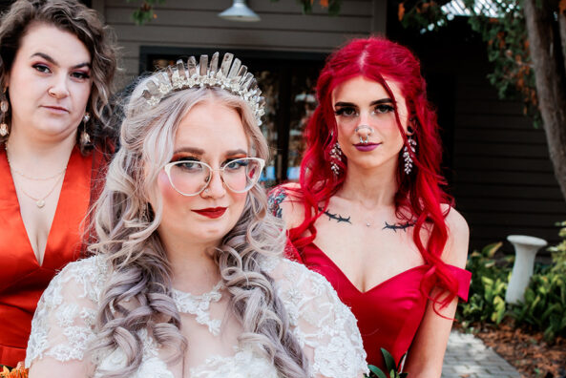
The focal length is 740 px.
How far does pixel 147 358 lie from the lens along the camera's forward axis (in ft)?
5.43

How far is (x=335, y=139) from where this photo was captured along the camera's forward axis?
2.60 m

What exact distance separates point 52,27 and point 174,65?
1.92 feet

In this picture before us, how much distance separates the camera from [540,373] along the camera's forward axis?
6600 mm

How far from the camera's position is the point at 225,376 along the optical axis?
1662 mm

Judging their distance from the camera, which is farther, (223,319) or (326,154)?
(326,154)

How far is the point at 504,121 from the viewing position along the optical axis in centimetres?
1134

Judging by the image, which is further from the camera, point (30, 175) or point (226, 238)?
point (30, 175)

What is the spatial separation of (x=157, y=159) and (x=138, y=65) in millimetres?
8152

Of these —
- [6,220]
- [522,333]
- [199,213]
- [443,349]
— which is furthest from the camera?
[522,333]

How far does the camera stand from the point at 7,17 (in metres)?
2.26

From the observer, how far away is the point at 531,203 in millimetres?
11438

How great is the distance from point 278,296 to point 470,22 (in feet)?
25.9

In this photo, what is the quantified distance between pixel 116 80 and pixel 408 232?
3.71ft

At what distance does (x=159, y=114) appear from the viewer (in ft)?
5.62

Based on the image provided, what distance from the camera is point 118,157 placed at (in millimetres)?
1812

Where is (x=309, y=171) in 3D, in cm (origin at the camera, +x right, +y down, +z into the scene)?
(10, -6, 271)

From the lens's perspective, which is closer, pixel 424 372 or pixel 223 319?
pixel 223 319

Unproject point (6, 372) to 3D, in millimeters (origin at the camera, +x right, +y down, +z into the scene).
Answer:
(-735, 489, 1898)

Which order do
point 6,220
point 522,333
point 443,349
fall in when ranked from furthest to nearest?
point 522,333 → point 443,349 → point 6,220

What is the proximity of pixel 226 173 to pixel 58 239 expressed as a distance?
748 mm

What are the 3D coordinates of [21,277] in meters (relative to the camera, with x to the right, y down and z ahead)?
(-0.78, 0.26, 2.14)

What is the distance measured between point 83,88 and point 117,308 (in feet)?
2.81
